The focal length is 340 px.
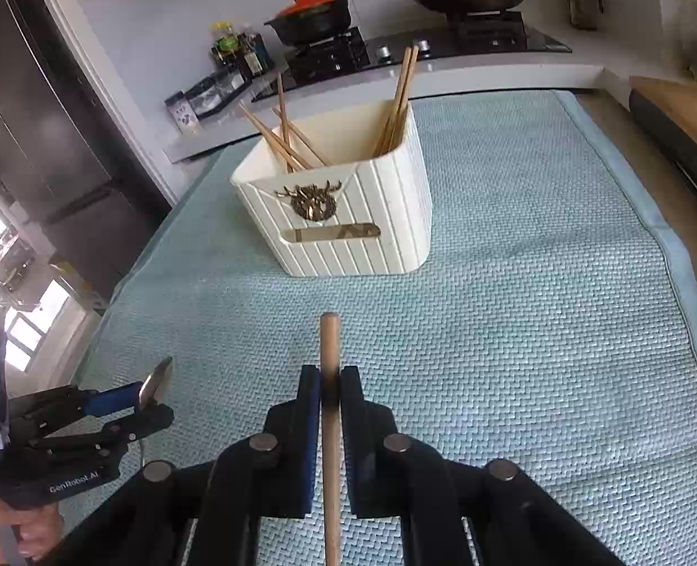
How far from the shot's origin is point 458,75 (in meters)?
0.527

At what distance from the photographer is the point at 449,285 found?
306mm

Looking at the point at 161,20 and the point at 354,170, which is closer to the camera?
the point at 354,170

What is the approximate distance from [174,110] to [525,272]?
879 mm

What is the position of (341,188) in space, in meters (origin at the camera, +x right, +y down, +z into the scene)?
(-0.005, -0.074, 0.263)

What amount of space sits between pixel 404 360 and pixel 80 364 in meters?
0.475

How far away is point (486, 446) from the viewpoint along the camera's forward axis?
206 millimetres

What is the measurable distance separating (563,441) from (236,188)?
331 millimetres

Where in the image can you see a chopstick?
(331,345)

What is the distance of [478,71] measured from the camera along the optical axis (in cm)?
51.0

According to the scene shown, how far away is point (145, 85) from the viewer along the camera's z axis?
0.680 metres

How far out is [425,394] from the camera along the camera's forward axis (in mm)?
244

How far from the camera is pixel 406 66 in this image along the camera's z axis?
0.938 ft

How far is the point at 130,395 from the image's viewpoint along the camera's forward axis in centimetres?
22.1

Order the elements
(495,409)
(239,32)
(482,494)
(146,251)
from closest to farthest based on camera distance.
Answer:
(482,494)
(495,409)
(146,251)
(239,32)

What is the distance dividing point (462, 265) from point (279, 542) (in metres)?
0.282

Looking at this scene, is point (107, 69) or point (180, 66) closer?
point (107, 69)

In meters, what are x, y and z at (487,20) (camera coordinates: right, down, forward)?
(0.344, -0.621, 0.591)
